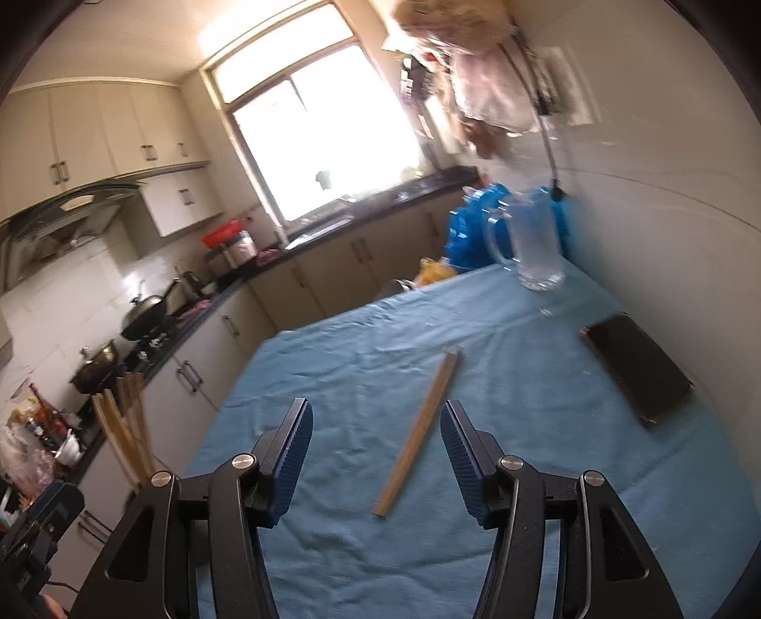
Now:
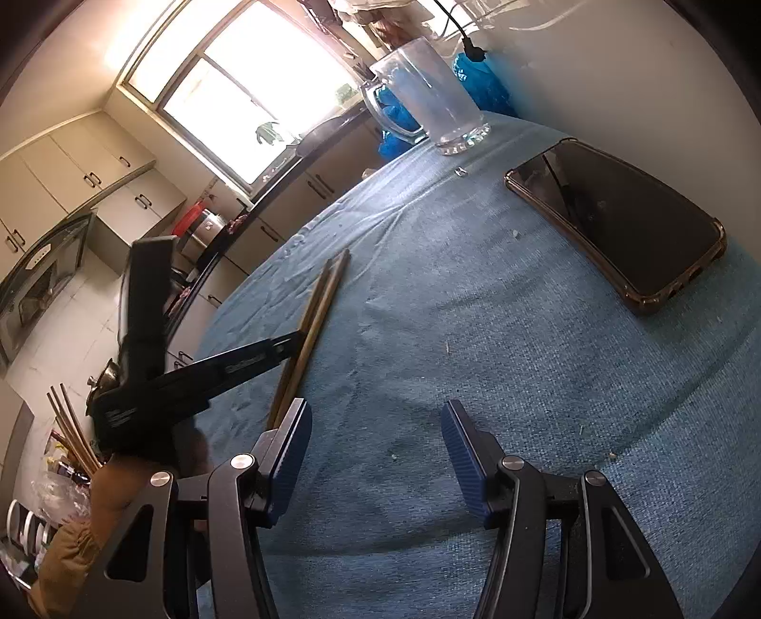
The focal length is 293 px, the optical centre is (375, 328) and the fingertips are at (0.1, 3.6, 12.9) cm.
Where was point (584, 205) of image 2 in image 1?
[627, 365]
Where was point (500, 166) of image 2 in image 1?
[575, 318]
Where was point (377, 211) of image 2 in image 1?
[474, 319]
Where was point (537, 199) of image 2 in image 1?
[601, 354]
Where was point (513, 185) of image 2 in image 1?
[586, 339]
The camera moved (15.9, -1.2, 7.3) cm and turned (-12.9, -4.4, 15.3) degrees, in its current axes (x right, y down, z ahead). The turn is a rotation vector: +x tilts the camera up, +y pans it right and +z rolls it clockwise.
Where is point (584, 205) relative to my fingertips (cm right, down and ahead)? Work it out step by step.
Same point in image 1: (627, 365)
Lens distortion: too large to triangulate
Estimated depth ≈ 12.7 cm
Right of the camera ≈ 12.2 cm
Down from the camera ≈ -7.2 cm
Offset = (right, down, depth) - fingertips = (12.2, -7.2, 12.7) - (0.1, 3.6, 12.9) = (12.1, -10.8, -0.2) cm
If I closed now, would that point be between the fingertips? no
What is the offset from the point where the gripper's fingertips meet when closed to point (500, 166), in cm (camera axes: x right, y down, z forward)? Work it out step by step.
Same point in image 1: (575, 318)
Lens distortion: too large to triangulate
Estimated depth ≈ 21.9 cm
Right of the camera ≈ 11.4 cm
Down from the camera ≈ -14.8 cm
Offset = (right, down, depth) - fingertips = (11.4, -14.8, 21.9) - (0.1, 3.6, 12.9) = (11.3, -18.4, 9.0) cm
If I closed now, would that point be between the fingertips? no
